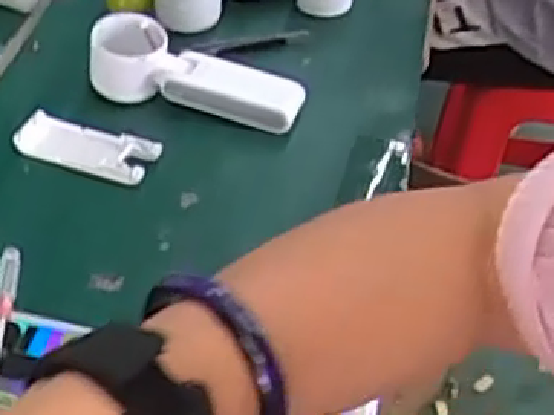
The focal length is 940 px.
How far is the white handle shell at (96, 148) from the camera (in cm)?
69.2
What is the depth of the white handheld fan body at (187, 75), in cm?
72.0
